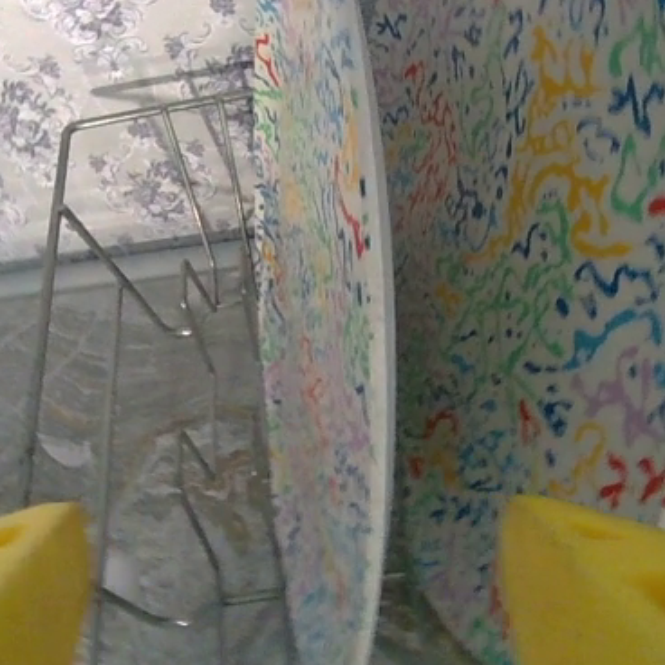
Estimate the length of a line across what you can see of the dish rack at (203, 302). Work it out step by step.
Physical size ≈ 24.8 cm
Edge pixels: (125, 113), (159, 625)
Size in pixels = √((159 - 125)² + (625 - 113)²) = 513 px
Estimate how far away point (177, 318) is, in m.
0.396
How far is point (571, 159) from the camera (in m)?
0.167
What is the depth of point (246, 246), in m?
0.420
